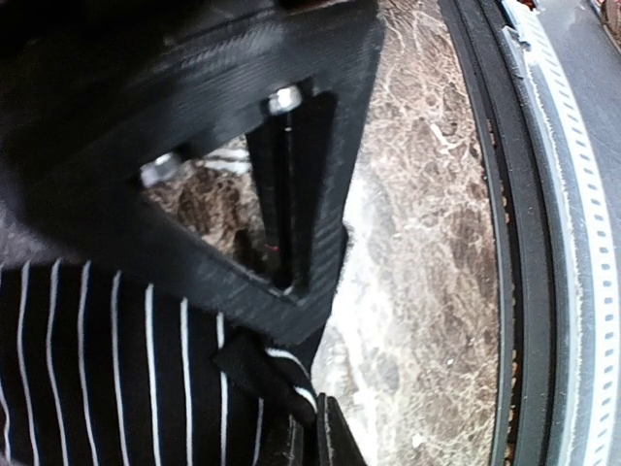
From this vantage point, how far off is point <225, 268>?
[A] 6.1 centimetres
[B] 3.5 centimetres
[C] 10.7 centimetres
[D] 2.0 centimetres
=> A
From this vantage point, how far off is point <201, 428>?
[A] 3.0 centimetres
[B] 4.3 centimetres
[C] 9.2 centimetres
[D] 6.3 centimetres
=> C
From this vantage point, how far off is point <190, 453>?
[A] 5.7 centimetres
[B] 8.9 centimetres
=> B
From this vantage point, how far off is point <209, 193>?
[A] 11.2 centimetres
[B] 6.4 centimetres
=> A
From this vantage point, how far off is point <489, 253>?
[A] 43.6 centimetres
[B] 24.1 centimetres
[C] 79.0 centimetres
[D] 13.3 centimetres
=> D
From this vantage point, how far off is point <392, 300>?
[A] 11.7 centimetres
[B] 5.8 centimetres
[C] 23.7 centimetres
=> A
